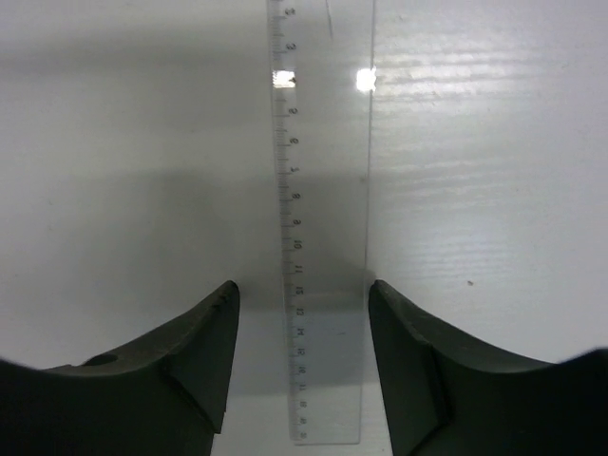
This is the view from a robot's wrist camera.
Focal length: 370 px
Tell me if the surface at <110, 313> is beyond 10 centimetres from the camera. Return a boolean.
True

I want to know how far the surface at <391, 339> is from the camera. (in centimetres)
About 10.3 centimetres.

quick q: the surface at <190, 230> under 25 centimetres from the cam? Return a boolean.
True

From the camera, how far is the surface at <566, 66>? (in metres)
About 0.122 metres.

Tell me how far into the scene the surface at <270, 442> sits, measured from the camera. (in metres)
About 0.179 metres.

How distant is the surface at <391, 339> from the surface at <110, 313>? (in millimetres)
About 117 millimetres.

